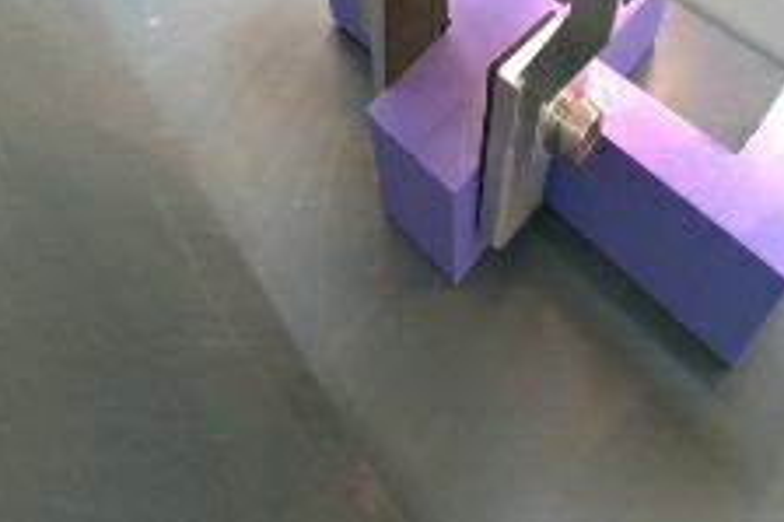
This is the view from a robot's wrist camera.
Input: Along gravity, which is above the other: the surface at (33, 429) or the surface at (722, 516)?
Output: The surface at (33, 429)
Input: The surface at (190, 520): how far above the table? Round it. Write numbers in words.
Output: Four centimetres
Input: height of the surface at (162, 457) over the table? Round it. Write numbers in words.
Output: Four centimetres
